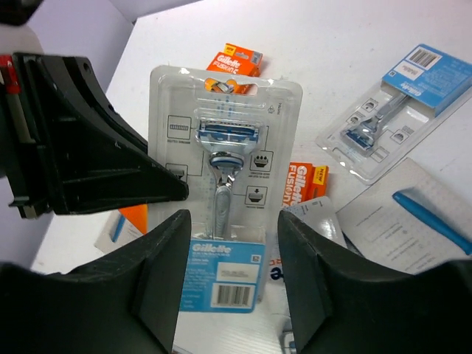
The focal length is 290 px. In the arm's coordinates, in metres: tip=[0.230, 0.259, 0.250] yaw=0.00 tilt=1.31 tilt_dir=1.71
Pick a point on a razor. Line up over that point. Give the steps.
Razor: at (230, 140)
Going straight down, the gripper lands at: (326, 264)
Gap right in the image ≈ -0.013 m
Gap up in the image ≈ 0.059 m
Image right, in the arm's axes = (cos(yaw), sin(yaw)) = (cos(0.00), sin(0.00)) = (1.000, 0.000)
Image up, in the arm's axes = (-sin(yaw), cos(yaw)) = (0.000, 1.000)
Move = gap right * image right + gap up * image up = -0.013 * (1.000, 0.000) + 0.059 * (0.000, 1.000) = (-0.013, 0.059) m
Target = tip + move = (0.230, 0.259) + (-0.013, 0.059) = (0.217, 0.318) m
Length of the move = sqrt((-0.013)^2 + 0.059^2) = 0.060 m
Lined up to begin with (within 0.02 m)? 0.060 >= 0.02, so no
